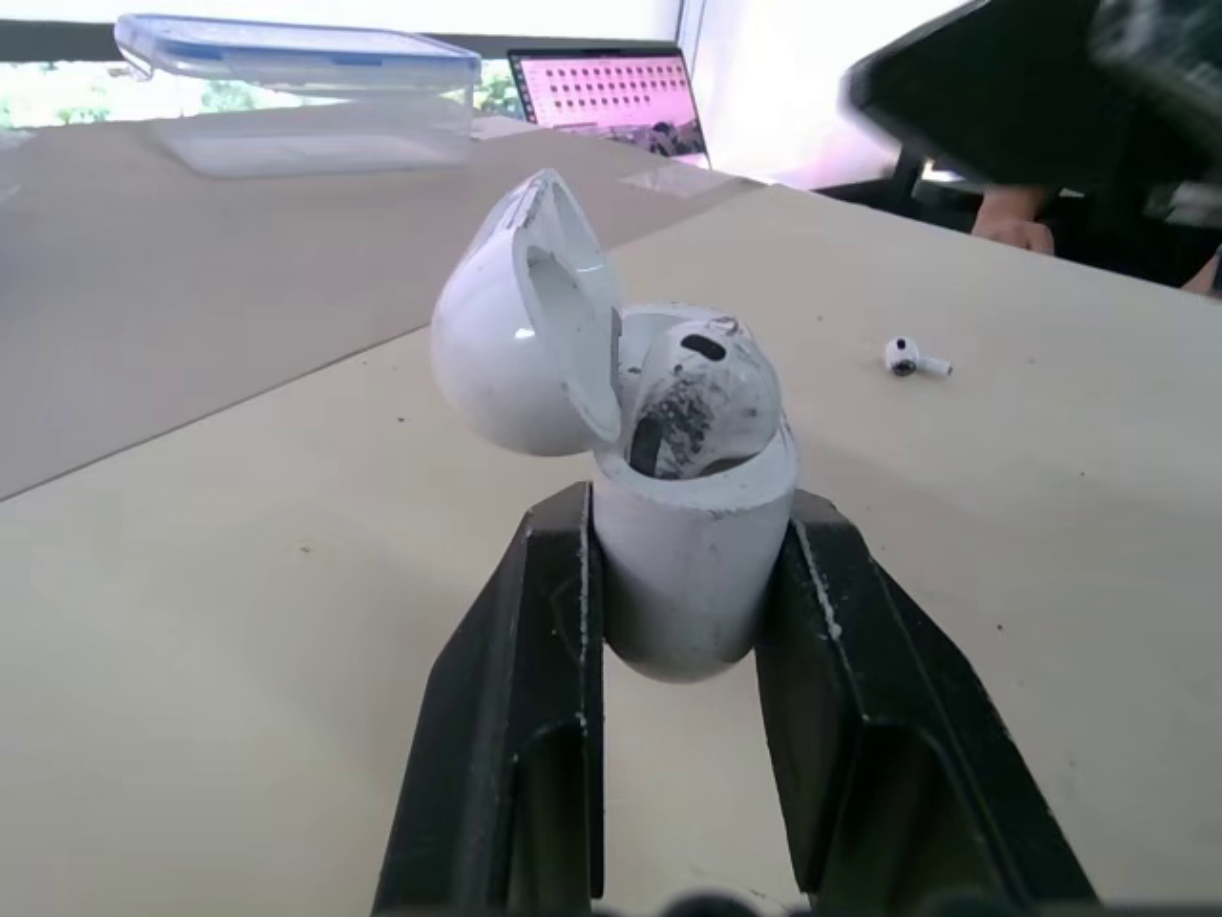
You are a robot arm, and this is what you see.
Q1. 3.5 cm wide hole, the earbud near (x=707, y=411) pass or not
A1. yes

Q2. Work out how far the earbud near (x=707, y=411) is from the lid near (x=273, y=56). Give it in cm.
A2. 43.9 cm

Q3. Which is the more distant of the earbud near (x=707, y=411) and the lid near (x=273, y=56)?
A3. the lid

